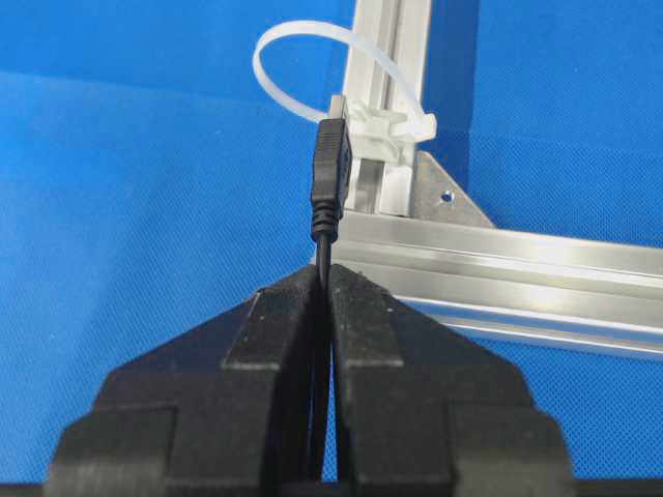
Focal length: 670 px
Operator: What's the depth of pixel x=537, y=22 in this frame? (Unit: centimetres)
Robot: 30.0 centimetres
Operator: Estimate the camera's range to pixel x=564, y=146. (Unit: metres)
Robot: 0.273 metres
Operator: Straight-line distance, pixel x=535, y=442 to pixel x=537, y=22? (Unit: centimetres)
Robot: 27.3 centimetres
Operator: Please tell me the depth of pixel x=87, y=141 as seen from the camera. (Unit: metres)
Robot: 0.279 metres
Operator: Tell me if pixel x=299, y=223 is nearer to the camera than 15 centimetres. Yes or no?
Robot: no
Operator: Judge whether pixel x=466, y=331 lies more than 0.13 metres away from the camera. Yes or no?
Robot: yes
